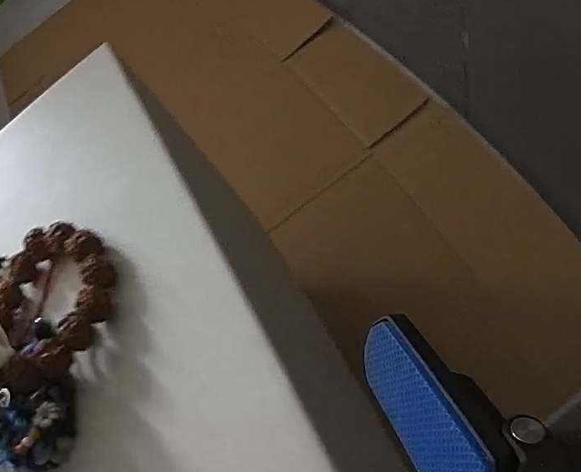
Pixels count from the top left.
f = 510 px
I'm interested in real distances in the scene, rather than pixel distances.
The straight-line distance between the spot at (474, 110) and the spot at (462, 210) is 5.3 in.
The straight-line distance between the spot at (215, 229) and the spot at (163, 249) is 1.1 in.
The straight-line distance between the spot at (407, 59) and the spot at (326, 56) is 6.1 in.
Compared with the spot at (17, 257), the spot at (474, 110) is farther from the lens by 16.0 in.
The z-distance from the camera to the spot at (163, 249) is 9.6 in.
